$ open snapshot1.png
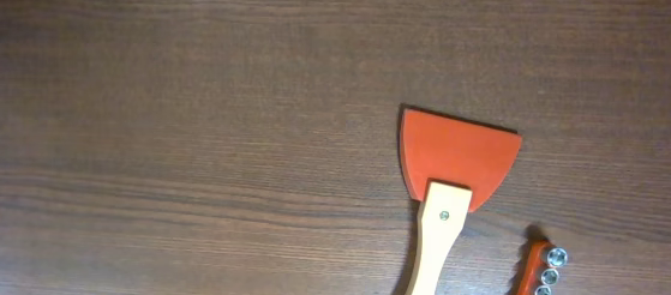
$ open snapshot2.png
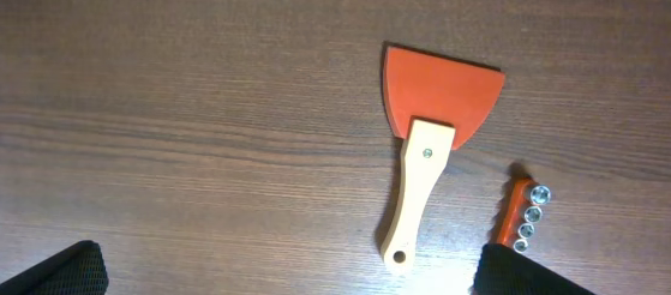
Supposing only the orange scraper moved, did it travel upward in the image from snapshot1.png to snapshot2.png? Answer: yes
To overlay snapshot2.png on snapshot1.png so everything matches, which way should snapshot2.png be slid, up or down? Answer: down
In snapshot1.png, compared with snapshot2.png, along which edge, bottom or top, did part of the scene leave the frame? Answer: bottom
